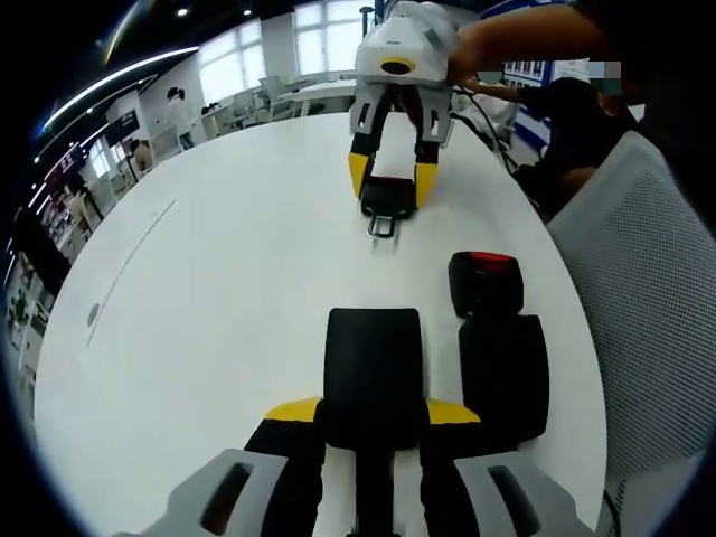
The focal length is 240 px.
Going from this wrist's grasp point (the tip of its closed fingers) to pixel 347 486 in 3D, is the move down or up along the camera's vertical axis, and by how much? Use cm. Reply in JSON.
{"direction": "down", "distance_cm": 5.4}

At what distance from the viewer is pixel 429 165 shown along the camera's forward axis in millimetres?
203

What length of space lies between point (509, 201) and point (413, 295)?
7.92 inches

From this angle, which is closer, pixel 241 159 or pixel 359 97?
pixel 359 97

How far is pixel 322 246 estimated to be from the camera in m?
0.204

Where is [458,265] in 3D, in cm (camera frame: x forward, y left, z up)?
(15.6, -6.2, 1.4)

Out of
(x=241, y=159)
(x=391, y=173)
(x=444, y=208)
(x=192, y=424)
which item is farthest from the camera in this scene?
(x=241, y=159)

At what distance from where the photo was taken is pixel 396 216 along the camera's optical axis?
0.709 feet

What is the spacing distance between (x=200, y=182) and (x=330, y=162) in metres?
0.246

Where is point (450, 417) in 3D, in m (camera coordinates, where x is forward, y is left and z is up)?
(0.082, -0.033, -0.054)

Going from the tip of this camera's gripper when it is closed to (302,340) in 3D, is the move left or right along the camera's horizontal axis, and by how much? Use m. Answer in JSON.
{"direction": "left", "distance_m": 0.048}

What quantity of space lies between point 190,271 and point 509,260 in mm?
288

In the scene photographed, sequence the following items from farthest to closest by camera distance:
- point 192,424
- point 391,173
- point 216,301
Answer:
point 391,173 → point 216,301 → point 192,424

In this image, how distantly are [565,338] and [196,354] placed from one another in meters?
0.298

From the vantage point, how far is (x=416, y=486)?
97mm

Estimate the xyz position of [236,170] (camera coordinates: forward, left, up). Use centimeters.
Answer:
(32.3, 22.3, 19.5)

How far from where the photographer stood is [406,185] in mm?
222

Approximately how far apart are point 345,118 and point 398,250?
480 millimetres

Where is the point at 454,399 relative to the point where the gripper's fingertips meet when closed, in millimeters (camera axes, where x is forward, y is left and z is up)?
(12, -49, -11)

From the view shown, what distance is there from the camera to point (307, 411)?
90mm

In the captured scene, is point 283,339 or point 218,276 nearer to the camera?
point 283,339

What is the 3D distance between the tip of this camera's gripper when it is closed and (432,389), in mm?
40

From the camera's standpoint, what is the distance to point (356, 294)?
6.86 inches

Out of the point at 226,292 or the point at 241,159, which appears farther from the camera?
the point at 241,159

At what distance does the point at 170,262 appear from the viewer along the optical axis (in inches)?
7.99

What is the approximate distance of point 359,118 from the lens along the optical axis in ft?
0.651

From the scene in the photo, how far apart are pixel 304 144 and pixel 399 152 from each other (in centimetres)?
17.5
